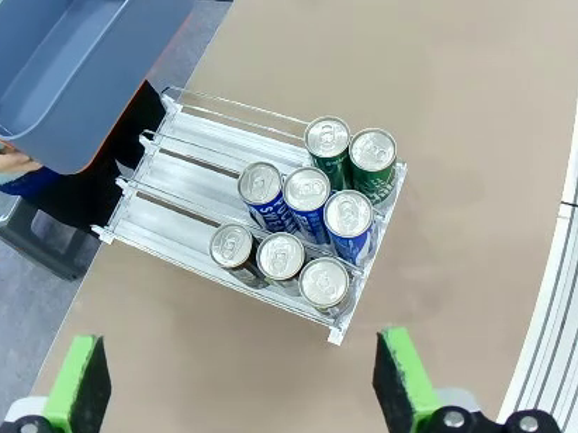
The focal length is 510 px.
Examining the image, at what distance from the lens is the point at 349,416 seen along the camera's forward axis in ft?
1.922

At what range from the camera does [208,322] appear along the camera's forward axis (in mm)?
654

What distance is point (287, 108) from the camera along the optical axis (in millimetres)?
738

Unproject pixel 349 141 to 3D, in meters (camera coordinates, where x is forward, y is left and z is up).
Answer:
(0.548, -0.067, 0.082)

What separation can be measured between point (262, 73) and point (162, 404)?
1.669 feet

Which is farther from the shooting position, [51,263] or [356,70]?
[51,263]

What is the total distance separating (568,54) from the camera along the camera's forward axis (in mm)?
689

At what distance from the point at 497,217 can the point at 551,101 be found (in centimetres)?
20.7

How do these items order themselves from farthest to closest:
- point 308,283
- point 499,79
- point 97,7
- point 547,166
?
point 499,79 → point 547,166 → point 97,7 → point 308,283

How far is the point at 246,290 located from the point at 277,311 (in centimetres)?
4.9

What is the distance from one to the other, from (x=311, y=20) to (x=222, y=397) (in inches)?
23.23

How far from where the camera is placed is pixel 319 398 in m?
0.599

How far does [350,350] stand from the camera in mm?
612

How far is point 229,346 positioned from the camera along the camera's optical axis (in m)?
0.639

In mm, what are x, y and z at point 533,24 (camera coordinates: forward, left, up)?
(716, -403, 302)

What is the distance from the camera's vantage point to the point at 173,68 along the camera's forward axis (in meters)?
1.970

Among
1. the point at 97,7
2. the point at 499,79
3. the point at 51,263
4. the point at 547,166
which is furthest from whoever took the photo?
the point at 51,263

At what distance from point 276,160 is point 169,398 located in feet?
1.170

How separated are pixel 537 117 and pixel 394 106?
0.215m

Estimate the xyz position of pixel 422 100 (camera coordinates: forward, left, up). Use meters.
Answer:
(0.704, -0.195, 0.165)

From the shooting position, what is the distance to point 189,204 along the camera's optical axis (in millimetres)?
708

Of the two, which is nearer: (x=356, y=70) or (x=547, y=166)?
(x=547, y=166)
